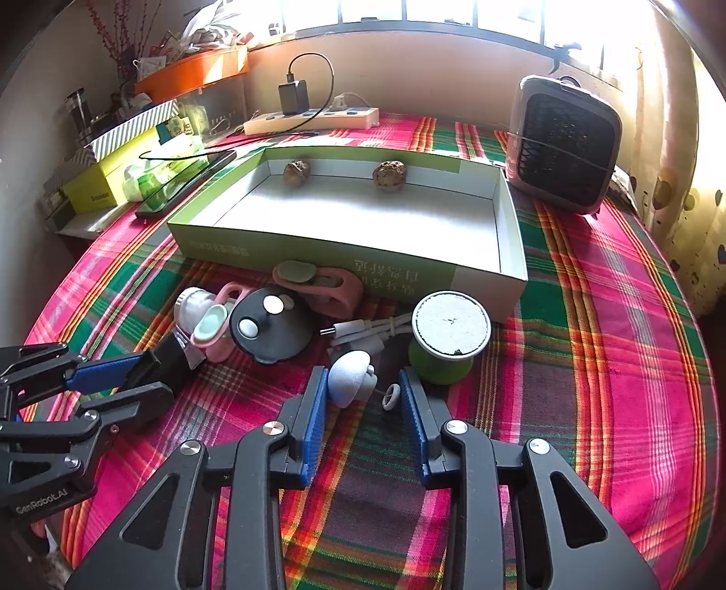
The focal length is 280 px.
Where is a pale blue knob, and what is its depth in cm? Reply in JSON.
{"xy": [348, 377], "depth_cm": 10.8}
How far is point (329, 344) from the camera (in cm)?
14.3
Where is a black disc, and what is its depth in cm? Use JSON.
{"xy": [272, 329], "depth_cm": 13.1}
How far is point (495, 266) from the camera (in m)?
0.17
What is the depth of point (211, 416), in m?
0.12
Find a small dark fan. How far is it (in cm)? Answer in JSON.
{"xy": [563, 145], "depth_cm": 17.7}
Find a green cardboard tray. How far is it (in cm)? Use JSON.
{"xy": [318, 259], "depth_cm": 14.9}
